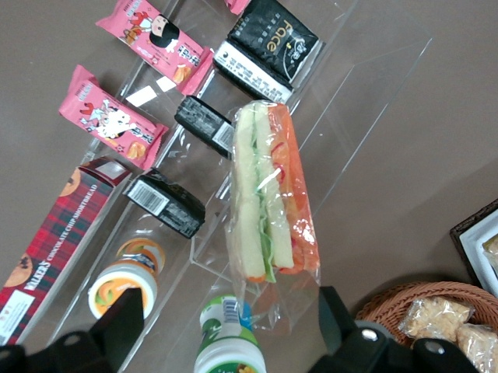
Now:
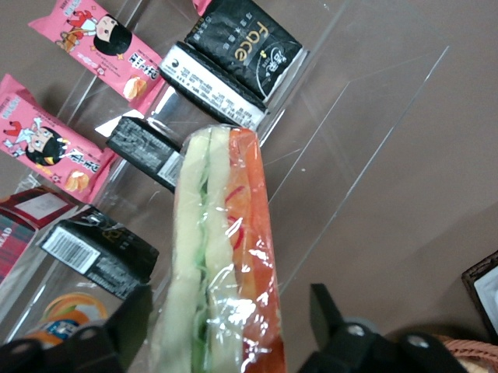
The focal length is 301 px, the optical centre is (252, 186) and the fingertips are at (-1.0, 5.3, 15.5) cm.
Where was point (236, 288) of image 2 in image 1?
[284, 207]
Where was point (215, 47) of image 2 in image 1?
[251, 40]
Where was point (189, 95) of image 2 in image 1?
[235, 79]
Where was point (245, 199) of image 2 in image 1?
[285, 151]
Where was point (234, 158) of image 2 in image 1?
[274, 123]
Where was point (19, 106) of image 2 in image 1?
[92, 90]
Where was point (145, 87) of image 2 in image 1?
[190, 73]
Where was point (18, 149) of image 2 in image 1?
[91, 125]
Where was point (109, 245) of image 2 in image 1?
[174, 195]
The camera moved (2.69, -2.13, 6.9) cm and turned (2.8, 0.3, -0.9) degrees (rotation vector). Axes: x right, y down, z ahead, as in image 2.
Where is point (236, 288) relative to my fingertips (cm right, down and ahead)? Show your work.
Match in image 1: (284, 207)
Lens distortion: small
Corrected for the turn = (284, 207) rotated by (-2.8, -0.3, 0.9) degrees = (282, 222)
Disparity in y = 222 - 288 = -66 px
Pixels from centre = 222 - 186 = 36 px
Depth = (focal length × move down - pixels from centre × move ahead) / disparity = (301 × (-2.13) - 36 × 6.9) / (-66) = (-641.13 - 248.4) / (-66) = -889.53 / (-66) = 13.5 cm
Right of the camera = (x - centre x) × depth / focal length = (236 - 252) × 13.5 / 301 = -0.7 cm
Down from the camera = (y - centre y) × depth / focal length = (288 - 186) × 13.5 / 301 = 4.6 cm
From the fingertips = (right, down, depth) - fingertips = (-0.7, 4.6, 13.5) - (-1.0, 5.3, 15.5) = (0.3, -0.7, -2.0) cm
Between the fingers? yes
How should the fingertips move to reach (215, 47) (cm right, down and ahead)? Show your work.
Match in image 1: (251, 40)
Lens distortion: small
Corrected for the turn = (251, 40) rotated by (-2.8, -0.3, 0.9) degrees = (252, 58)
Disparity in x = 252 - 215 = 37 px
Pixels from centre = 252 - 252 = 0 px
Depth = (focal length × move right - pixels from centre × move ahead) / disparity = (301 × 2.69 - 0 × 6.9) / 37 = (809.69 - 0) / 37 = 809.69 / 37 = 21.9 cm
Right of the camera ≈ -2.7 cm
Down from the camera ≈ -10.3 cm
From the fingertips = (right, down, depth) - fingertips = (-2.7, -10.3, 21.9) - (-1.0, 5.3, 15.5) = (-1.7, -15.6, 6.4) cm
Between the fingers? no
